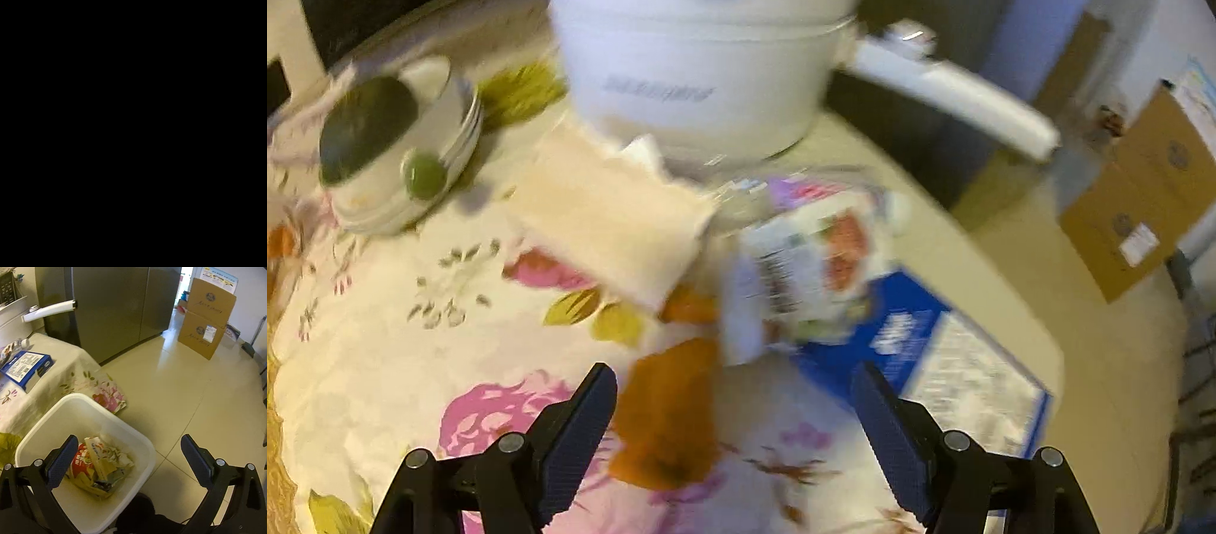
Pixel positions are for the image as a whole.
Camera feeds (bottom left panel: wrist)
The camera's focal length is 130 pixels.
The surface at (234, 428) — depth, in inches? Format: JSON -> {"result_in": 20.9}
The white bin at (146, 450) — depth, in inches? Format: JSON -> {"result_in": 8.2}
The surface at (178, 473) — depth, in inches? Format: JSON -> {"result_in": 15.8}
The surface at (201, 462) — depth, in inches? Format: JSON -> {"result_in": 2.7}
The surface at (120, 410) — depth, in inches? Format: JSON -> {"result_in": 20.8}
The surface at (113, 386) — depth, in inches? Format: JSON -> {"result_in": 15.8}
